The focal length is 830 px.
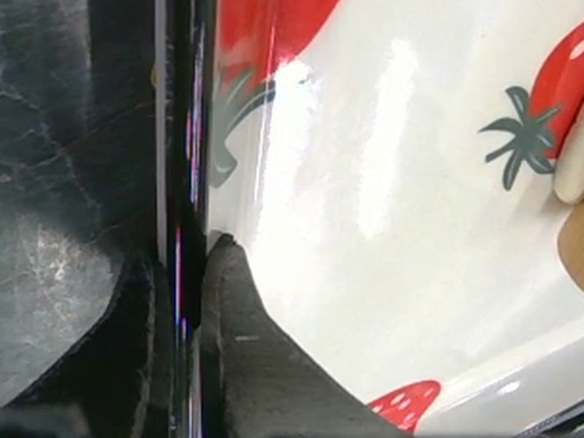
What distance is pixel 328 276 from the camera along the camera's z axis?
7.46 inches

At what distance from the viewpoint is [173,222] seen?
0.452 feet

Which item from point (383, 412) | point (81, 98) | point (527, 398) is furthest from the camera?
point (527, 398)

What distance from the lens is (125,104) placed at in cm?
12.4

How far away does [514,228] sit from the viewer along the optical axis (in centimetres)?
22.3

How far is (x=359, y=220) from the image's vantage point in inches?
7.09

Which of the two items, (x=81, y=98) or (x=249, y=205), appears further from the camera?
(x=249, y=205)

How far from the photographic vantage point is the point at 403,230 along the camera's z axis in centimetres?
19.4

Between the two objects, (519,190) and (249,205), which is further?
(519,190)

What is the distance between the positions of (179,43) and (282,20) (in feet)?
0.062

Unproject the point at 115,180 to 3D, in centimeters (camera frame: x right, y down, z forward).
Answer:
(-2.9, -0.6, 13.4)

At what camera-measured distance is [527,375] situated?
31.4cm

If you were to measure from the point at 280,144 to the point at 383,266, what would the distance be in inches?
2.42

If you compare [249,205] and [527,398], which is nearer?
[249,205]

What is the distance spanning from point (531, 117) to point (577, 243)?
4.3 centimetres

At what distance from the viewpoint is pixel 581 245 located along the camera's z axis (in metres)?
0.214

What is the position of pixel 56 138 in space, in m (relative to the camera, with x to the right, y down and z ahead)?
(-0.035, -0.012, 0.121)

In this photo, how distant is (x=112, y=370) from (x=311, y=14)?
0.068 m

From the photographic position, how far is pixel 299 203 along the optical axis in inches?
6.48

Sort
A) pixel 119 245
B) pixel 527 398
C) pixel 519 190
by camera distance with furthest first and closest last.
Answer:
pixel 527 398 > pixel 519 190 > pixel 119 245

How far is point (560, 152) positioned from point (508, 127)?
0.025 metres

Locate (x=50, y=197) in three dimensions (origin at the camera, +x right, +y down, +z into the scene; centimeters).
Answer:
(-3.9, -0.3, 12.9)

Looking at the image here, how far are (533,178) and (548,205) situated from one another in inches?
0.73
